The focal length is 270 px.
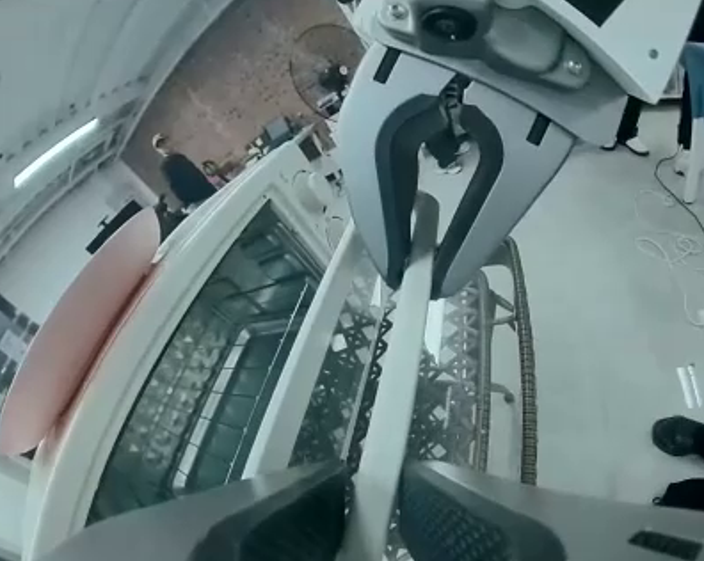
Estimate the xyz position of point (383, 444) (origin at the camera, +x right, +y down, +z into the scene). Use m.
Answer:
(0.012, 0.068, 0.097)

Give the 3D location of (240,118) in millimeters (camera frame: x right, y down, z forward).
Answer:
(-1455, -2176, 3285)

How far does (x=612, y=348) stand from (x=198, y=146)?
4.930 metres

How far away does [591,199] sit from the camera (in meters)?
1.201

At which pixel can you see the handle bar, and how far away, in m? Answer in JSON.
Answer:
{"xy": [400, 348], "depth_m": 0.116}

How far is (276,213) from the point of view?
0.867 feet

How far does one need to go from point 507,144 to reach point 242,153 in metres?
4.300

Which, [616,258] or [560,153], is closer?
[560,153]

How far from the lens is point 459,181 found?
77.13 inches

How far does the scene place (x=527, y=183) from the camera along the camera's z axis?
4.00 inches

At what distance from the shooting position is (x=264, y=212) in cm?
26.3

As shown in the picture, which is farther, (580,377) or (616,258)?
(616,258)

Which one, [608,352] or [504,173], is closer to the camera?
[504,173]

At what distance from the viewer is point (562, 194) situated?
134.1 centimetres

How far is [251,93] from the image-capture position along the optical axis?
9.925ft

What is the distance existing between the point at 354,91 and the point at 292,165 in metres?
0.187

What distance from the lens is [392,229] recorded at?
135 mm

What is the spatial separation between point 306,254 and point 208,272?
0.388ft
